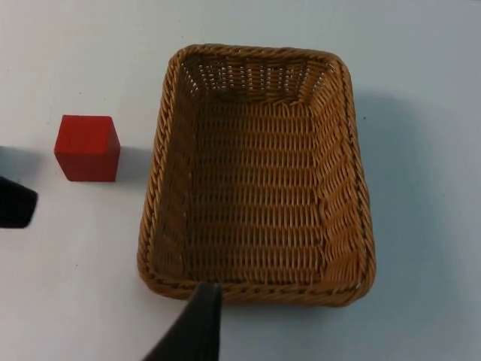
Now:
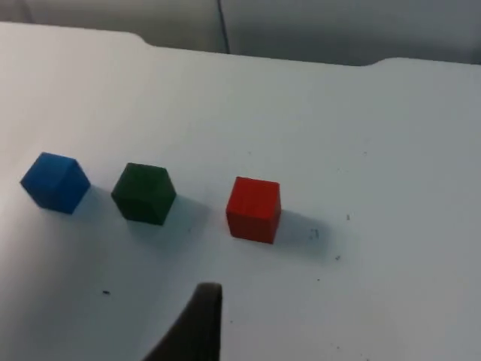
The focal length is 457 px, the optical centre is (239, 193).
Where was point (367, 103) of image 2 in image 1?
[197, 33]
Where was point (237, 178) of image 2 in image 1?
[64, 117]
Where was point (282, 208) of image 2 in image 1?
[121, 145]
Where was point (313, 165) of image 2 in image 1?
[149, 98]
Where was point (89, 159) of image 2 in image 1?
out of view
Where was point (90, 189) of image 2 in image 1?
out of view
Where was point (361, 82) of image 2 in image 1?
[188, 13]
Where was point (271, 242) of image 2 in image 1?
[113, 180]
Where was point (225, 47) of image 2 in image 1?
out of view
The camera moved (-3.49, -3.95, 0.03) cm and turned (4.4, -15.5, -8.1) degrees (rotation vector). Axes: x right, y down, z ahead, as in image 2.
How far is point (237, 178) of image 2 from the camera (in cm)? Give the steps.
Same point in image 1: (64, 117)
Lens distortion: small
Without the rotation = (64, 117) rotated by (-4.4, 15.5, 8.1) degrees = (205, 142)
Parallax in y = 142 - 178 = -36 px
Pixels from centre = 142 - 193 = -51 px
Depth = (focal length * move down - pixels from centre * move ahead) / parallax = (457 * (-3.95) - (-51) * 0.03) / (-36) = (-1805.15 - (-1.53)) / (-36) = -1803.62 / (-36) = 50.1 cm
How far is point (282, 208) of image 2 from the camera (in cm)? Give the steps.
Same point in image 1: (121, 145)
Lens distortion: small
Without the rotation = (121, 145) rotated by (-4.4, 15.5, 8.1) degrees = (252, 174)
Parallax in y = 174 - 208 = -34 px
Pixels from centre = 174 - 193 = -19 px
Depth = (focal length * move down - pixels from centre * move ahead) / parallax = (457 * (-3.95) - (-19) * 0.03) / (-34) = (-1805.15 - (-0.57)) / (-34) = -1804.58 / (-34) = 53.1 cm
